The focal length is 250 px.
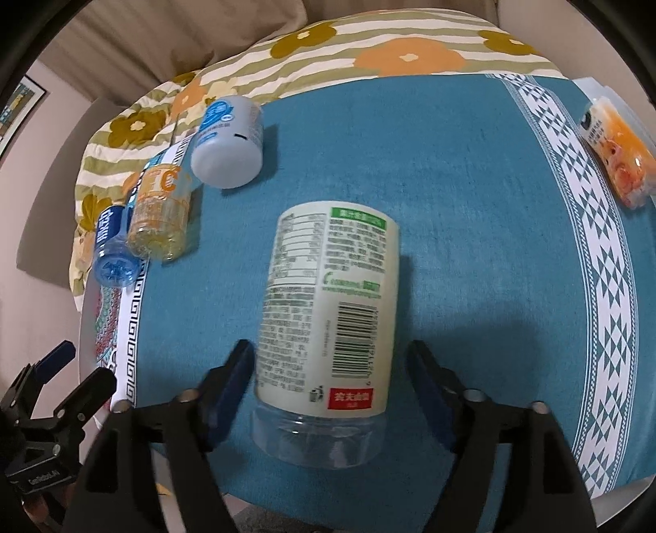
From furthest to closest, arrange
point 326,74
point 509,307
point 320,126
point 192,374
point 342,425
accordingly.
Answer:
point 326,74
point 320,126
point 192,374
point 509,307
point 342,425

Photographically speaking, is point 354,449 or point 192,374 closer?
point 354,449

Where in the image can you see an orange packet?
(618,151)

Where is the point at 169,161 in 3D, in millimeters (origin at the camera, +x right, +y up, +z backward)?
(-228, 168, -279)

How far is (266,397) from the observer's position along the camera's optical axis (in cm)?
8.6

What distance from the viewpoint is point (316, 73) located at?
0.513 meters

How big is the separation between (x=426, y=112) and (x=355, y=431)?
22.8 centimetres

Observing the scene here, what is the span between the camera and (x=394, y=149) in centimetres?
16.7

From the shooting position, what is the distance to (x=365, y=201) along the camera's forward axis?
6.41 inches

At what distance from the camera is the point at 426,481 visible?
0.104 metres

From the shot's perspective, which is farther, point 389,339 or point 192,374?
point 192,374

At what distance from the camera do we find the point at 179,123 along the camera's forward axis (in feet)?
2.293

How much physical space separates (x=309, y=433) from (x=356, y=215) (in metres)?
0.084

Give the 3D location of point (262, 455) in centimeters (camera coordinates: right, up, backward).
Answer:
(-4.6, -12.1, -13.8)

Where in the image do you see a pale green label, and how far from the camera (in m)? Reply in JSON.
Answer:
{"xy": [328, 311], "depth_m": 0.087}

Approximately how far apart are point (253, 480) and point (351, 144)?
0.878 ft

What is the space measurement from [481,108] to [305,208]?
19.6 centimetres

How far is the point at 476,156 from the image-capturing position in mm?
145

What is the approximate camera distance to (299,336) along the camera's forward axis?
0.086m
